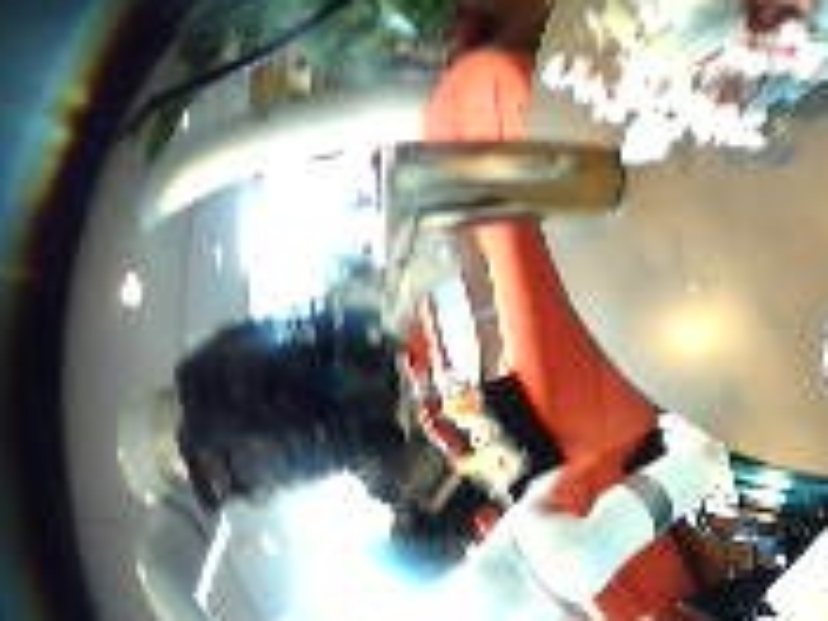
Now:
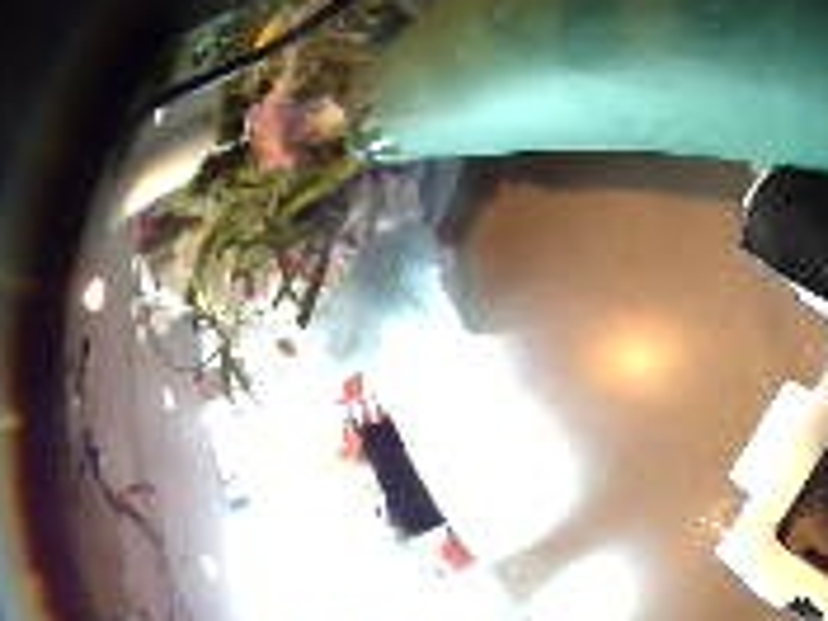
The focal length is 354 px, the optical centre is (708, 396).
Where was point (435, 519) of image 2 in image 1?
[557, 460]
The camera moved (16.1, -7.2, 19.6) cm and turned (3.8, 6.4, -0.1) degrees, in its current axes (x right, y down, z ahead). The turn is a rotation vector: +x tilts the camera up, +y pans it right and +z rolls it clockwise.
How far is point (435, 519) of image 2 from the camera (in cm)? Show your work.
Match in image 1: (557, 460)
Lens distortion: too large to triangulate
Estimated depth ≈ 80.7 cm
